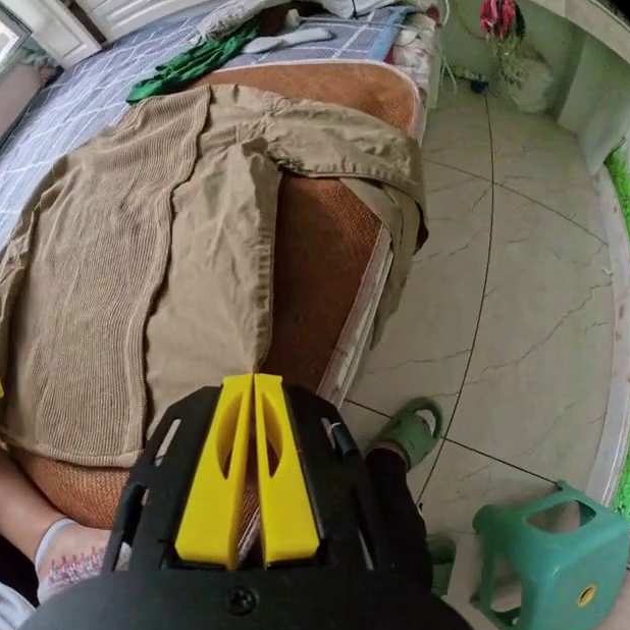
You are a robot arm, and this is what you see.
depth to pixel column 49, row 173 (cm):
43.9
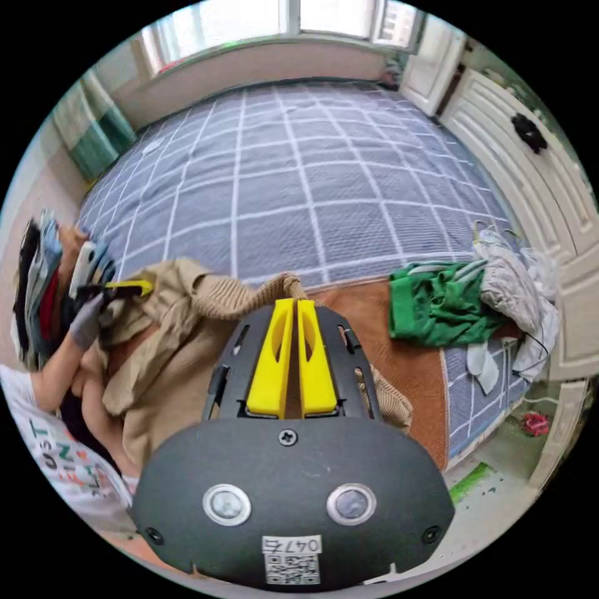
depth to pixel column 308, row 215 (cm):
36.7
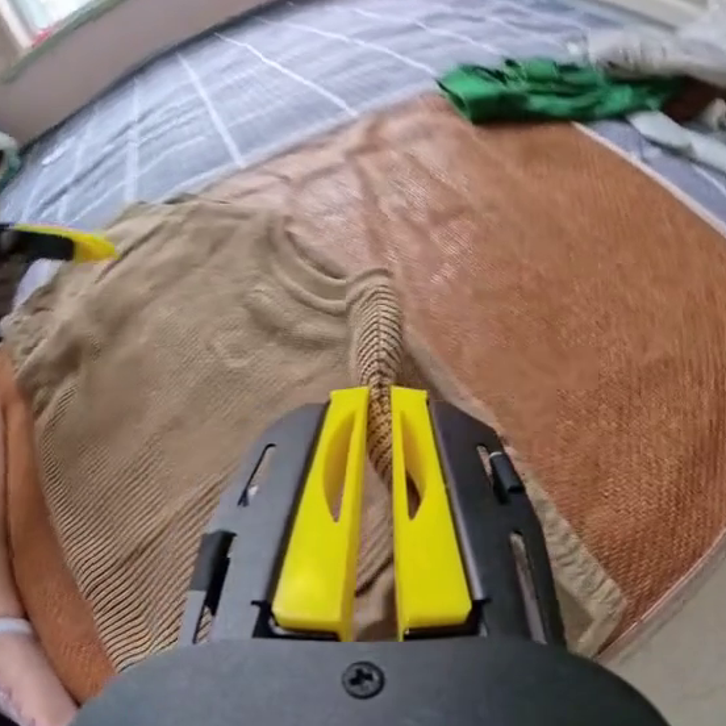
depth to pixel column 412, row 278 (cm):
31.0
